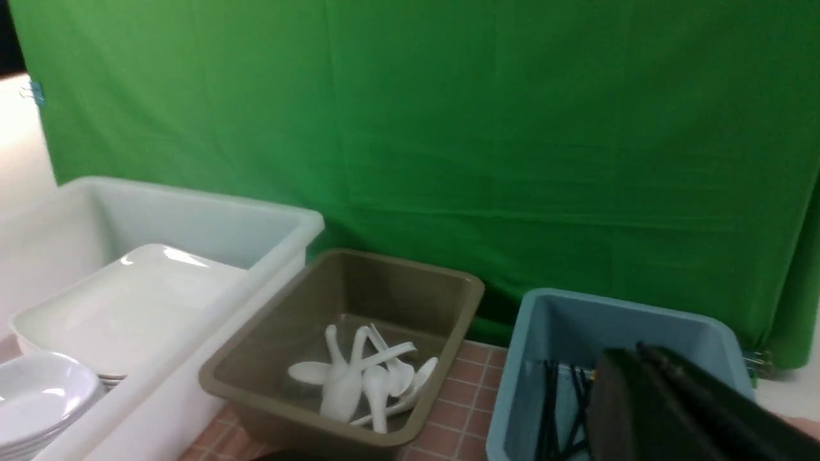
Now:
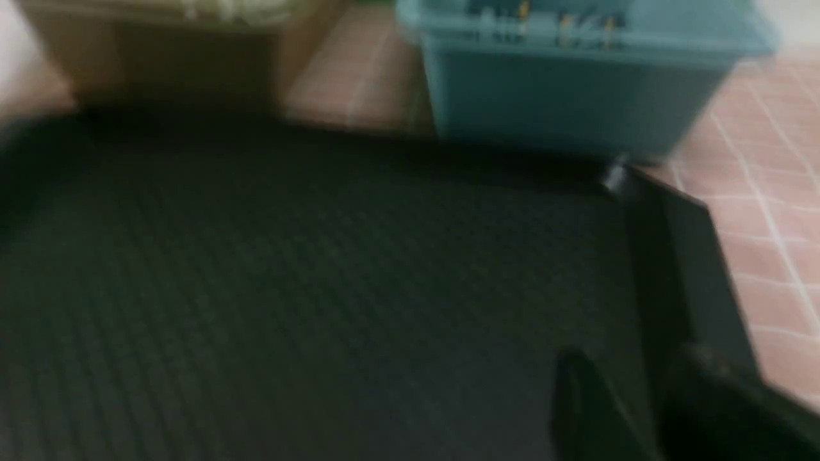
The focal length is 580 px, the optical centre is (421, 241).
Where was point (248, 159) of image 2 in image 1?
out of view
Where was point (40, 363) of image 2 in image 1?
out of view
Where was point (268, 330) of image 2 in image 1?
out of view
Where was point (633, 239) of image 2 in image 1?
out of view
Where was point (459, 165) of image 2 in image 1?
out of view
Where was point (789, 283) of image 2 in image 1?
out of view
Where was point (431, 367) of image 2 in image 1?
out of view
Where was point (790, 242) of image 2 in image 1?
out of view
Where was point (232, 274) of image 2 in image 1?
out of view
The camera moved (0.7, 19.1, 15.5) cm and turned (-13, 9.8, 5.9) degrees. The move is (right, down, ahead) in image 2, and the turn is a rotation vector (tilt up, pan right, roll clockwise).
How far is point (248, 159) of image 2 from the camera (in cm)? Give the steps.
Match in image 1: out of view, so can't triangulate
Depth by eye: about 40.3 cm
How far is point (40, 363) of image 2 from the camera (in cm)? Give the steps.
Match in image 1: out of view, so can't triangulate
Depth by eye: about 26.7 cm
